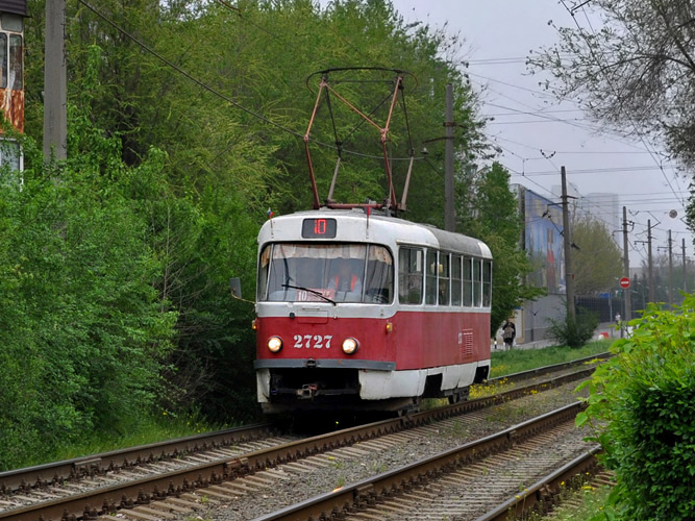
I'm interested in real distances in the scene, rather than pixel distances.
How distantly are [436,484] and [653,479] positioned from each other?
9.41 metres

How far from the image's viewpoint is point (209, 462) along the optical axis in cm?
1656

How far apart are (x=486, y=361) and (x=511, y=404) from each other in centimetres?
99

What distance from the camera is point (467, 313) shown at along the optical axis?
25.8 metres

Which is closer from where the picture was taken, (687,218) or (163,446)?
(163,446)

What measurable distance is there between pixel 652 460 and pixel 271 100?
41.9 meters

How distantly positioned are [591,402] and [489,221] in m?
52.9

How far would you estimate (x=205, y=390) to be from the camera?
22.5m

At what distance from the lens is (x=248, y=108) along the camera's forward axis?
43.6 metres

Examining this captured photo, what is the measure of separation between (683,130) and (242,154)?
1278 centimetres

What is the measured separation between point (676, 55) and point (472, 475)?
17.3 m

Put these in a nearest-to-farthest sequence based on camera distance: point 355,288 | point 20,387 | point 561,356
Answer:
1. point 20,387
2. point 355,288
3. point 561,356

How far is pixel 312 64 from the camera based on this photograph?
50.0 m

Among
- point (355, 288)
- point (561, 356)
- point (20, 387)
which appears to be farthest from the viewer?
point (561, 356)

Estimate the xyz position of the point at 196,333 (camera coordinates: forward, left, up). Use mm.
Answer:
(22151, 2336, -1131)

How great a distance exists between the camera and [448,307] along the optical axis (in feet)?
78.9

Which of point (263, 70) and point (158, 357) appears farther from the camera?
point (263, 70)

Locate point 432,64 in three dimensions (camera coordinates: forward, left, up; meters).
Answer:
(57.68, -3.49, 8.02)

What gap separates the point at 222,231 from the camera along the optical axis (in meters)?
23.5

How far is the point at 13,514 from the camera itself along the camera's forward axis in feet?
37.6

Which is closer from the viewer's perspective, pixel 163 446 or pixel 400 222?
pixel 163 446

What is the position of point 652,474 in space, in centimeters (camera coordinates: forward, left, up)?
(645, -138, -97)

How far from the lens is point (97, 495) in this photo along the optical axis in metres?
12.8
